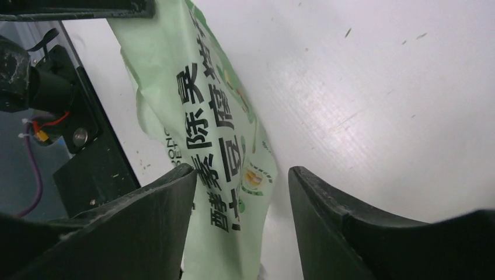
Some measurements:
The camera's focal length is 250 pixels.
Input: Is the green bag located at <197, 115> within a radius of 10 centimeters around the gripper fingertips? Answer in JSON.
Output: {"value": true}
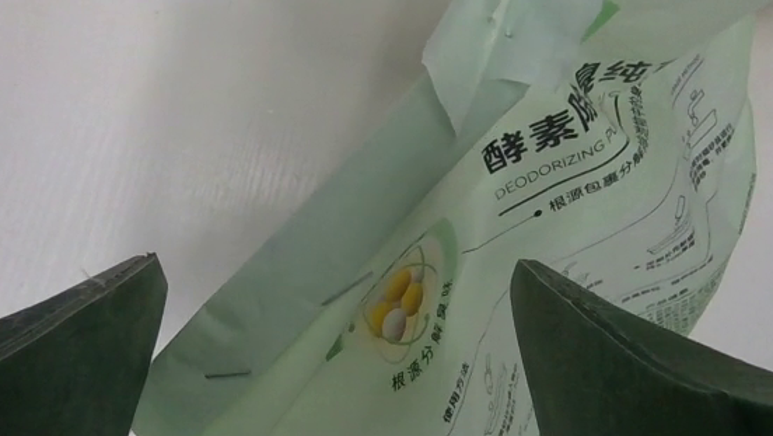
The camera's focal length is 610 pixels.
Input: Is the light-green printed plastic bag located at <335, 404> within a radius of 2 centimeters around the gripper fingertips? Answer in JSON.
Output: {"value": false}
